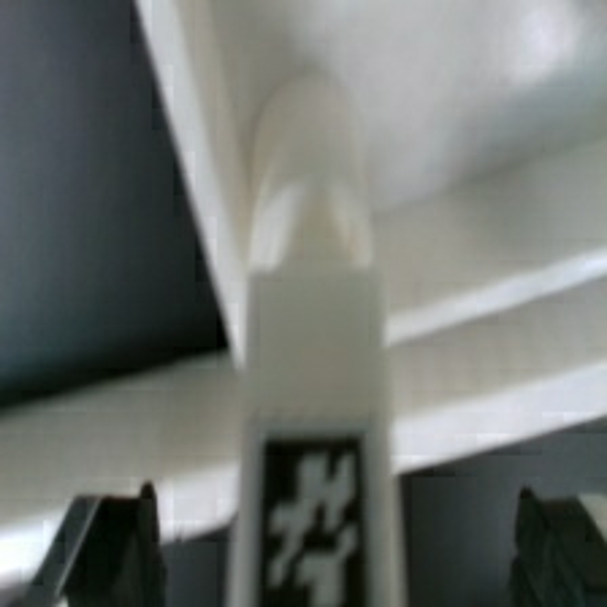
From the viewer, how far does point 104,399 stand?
173mm

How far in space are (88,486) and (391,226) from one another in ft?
0.40

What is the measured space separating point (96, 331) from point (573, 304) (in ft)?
0.58

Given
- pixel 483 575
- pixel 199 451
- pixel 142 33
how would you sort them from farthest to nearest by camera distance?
pixel 483 575
pixel 199 451
pixel 142 33

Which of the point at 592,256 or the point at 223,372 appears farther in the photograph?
the point at 223,372

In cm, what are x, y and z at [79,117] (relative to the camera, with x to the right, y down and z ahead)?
(-6.7, -3.0, 12.6)

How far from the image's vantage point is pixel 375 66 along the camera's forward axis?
0.398 feet

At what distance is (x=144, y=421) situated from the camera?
0.17 m

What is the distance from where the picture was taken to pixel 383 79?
4.85 inches

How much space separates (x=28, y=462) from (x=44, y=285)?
4.3 cm

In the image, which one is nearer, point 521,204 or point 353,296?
point 353,296

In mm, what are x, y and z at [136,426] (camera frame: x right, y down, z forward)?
(-66, 28, 166)

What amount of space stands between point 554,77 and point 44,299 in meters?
0.17

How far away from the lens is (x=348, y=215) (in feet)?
0.35

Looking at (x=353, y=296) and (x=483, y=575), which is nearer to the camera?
(x=353, y=296)

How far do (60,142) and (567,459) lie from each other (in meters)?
0.26

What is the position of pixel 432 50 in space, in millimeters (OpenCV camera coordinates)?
(35, -39, 121)

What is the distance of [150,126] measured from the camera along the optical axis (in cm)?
12.9

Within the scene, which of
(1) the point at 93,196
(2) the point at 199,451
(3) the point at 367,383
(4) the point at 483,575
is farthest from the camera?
(4) the point at 483,575

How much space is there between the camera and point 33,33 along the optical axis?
0.11m

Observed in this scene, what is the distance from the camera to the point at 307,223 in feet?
0.34

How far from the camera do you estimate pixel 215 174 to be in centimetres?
10.1

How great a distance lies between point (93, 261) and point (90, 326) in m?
0.02
